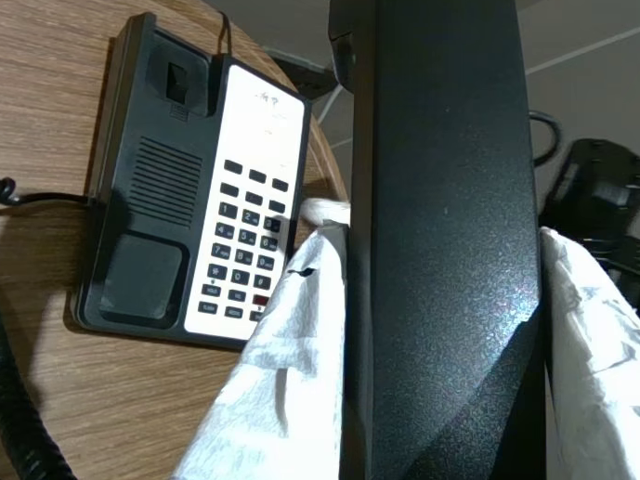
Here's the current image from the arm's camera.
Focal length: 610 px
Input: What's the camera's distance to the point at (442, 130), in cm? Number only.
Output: 11
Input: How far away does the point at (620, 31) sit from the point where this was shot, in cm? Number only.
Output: 85
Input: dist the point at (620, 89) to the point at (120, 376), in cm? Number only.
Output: 79
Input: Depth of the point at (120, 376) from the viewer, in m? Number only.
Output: 0.43
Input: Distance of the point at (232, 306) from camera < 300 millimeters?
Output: no
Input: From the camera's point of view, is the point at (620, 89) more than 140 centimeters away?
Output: no
